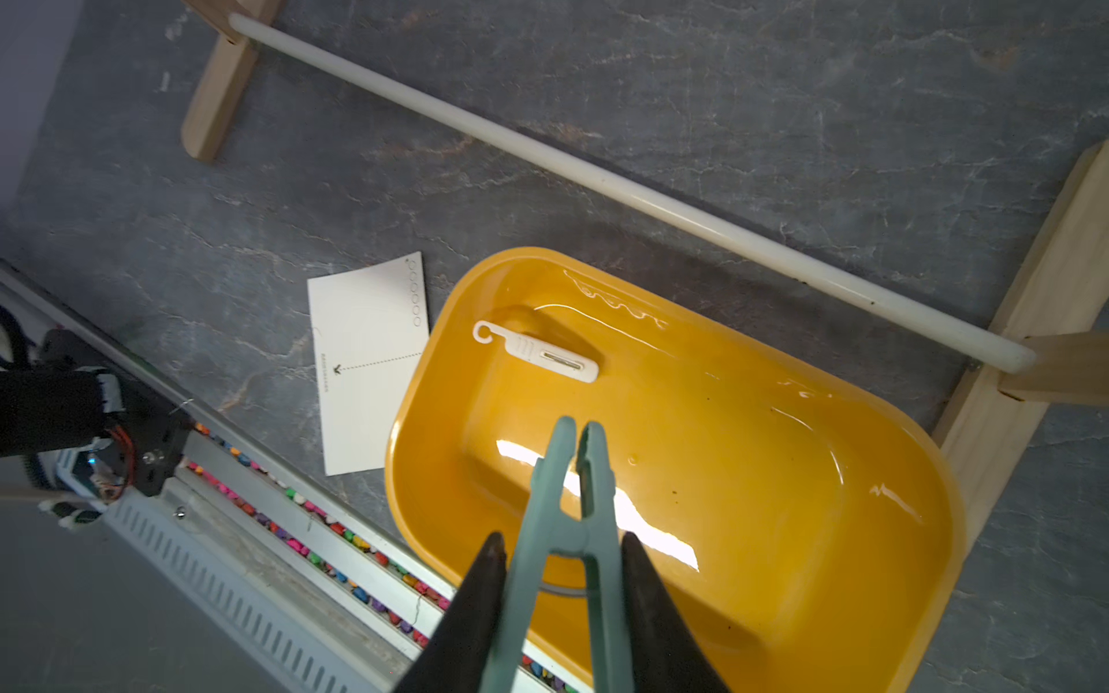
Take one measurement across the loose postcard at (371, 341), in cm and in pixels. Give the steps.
Real size ≈ 14.0 cm
Opposite edges: (364, 268), (383, 468)
Apparent size = √((383 − 364)² + (468 − 268)²) = 201 px
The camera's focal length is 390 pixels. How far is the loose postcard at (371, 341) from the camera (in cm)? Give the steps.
Distance = focal length × real size / apparent size = 390 × 14.0 / 201 = 27.2 cm
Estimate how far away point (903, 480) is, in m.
0.17
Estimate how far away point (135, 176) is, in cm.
36.8
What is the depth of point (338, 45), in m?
0.32
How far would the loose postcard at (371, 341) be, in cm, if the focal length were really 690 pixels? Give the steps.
Distance = focal length × real size / apparent size = 690 × 14.0 / 201 = 48.1 cm
